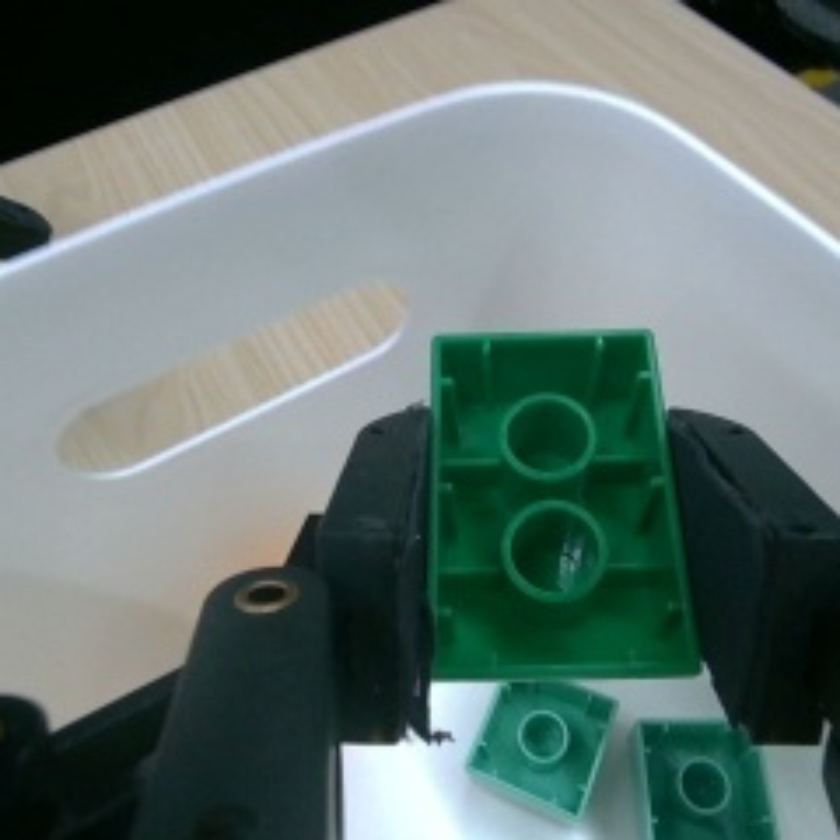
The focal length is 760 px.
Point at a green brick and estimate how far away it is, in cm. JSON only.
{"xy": [558, 586], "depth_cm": 9.7}
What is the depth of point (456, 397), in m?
0.115
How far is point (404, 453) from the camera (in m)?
0.089
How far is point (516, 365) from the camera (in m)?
0.113
